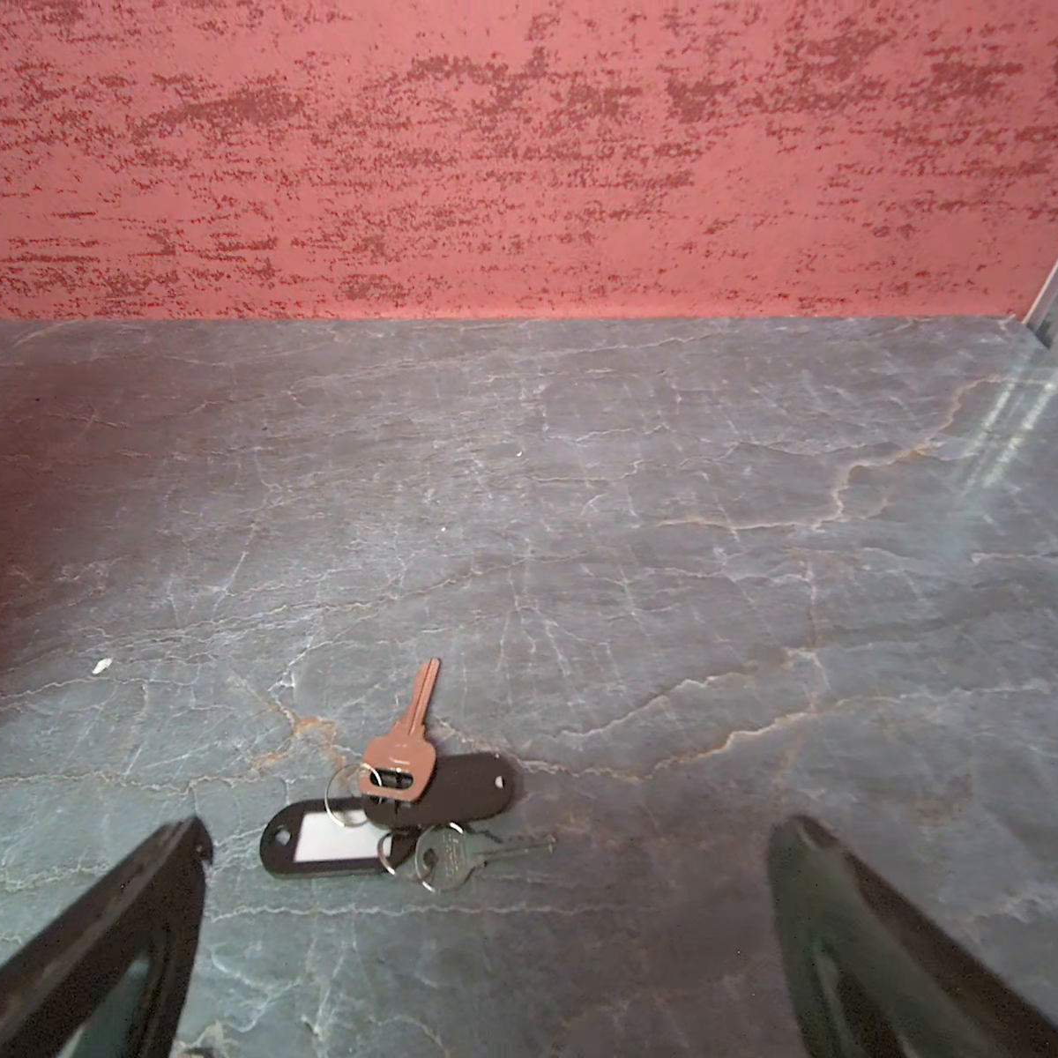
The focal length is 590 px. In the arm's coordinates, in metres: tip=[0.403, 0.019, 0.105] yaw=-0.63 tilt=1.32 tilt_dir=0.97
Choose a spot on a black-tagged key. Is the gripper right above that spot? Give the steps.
Black-tagged key: pixel (307, 846)
Spot straight below the gripper: (511, 1010)
Error right in the image: about -0.062 m
Error up in the image: about 0.038 m
Image right, in the arm's axes = (cos(yaw), sin(yaw)) = (cos(-0.63), sin(-0.63)) = (0.808, -0.589)
Image up, in the arm's axes = (-sin(yaw), cos(yaw)) = (0.589, 0.808)
Move = error right * image right + error up * image up = -0.062 * (0.808, -0.589) + 0.038 * (0.589, 0.808) = (-0.028, 0.067) m
New position = tip + move = (0.403, 0.019) + (-0.028, 0.067) = (0.375, 0.086) m
Distance to move = sqrt((-0.028)^2 + 0.067^2) = 0.073 m
Lined up (within 0.02 m)? 0.073 >= 0.02, so no
